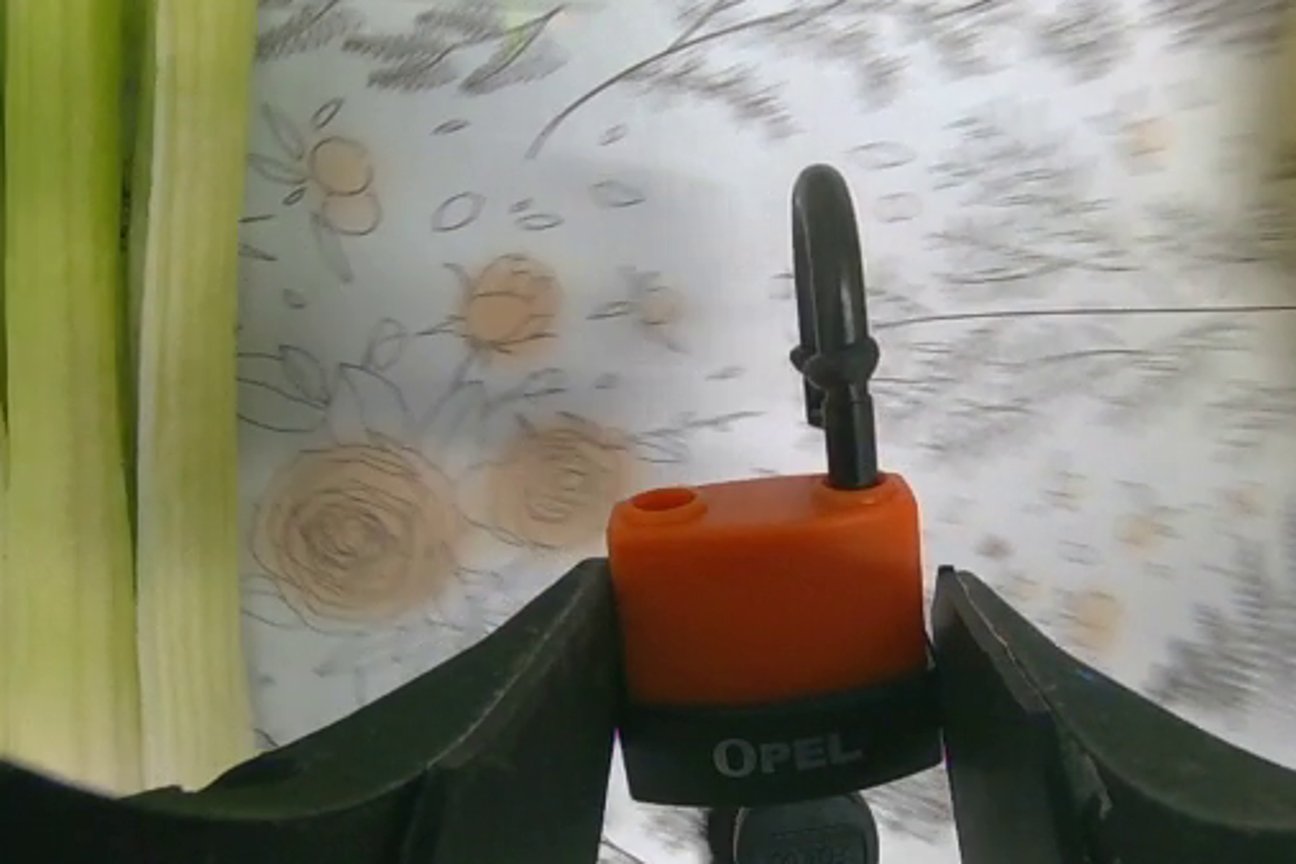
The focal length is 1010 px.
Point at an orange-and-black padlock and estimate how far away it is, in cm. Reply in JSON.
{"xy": [768, 591], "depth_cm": 12.8}
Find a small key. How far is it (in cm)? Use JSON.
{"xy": [806, 857], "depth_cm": 15.4}
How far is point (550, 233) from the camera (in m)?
0.20
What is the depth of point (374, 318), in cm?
19.2
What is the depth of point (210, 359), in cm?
16.5
